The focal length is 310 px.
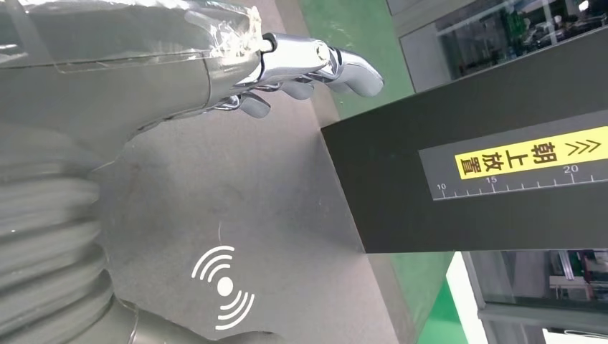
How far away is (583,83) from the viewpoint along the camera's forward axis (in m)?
0.19

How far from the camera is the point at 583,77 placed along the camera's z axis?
191 mm

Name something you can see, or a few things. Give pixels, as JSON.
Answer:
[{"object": "black post", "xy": [466, 178]}]

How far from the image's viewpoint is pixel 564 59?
0.636 feet

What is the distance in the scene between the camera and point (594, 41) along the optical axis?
18.4cm

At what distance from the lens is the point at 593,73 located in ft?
0.62
